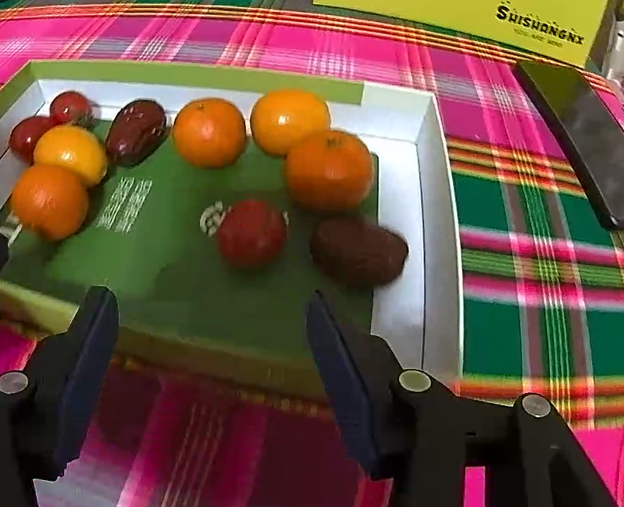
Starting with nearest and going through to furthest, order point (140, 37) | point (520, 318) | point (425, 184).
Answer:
point (520, 318), point (425, 184), point (140, 37)

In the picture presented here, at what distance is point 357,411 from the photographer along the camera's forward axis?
0.08 meters

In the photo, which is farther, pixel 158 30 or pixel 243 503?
pixel 158 30

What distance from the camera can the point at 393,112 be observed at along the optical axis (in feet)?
0.72

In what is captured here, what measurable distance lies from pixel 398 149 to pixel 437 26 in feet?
0.61

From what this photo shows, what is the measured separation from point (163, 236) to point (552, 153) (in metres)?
0.24

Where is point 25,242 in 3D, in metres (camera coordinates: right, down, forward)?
(-0.136, -0.002, 0.176)

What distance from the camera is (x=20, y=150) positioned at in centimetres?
18.8

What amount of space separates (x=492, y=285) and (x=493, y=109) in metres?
0.14

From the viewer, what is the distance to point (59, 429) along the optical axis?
62 millimetres

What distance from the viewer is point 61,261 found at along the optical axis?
17.4cm

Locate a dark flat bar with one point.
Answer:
(590, 144)

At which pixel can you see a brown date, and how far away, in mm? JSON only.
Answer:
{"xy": [358, 249], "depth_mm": 169}

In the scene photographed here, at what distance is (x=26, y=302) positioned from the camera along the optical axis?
0.13 meters

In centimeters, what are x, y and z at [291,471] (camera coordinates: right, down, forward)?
(-0.3, 7.8, 14.3)

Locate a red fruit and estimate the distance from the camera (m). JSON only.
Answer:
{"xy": [251, 230], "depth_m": 0.170}

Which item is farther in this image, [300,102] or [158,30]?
[158,30]

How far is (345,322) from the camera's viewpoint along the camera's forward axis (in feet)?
0.35

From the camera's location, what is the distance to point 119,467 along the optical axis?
134 mm

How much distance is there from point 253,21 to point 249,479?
0.32 metres
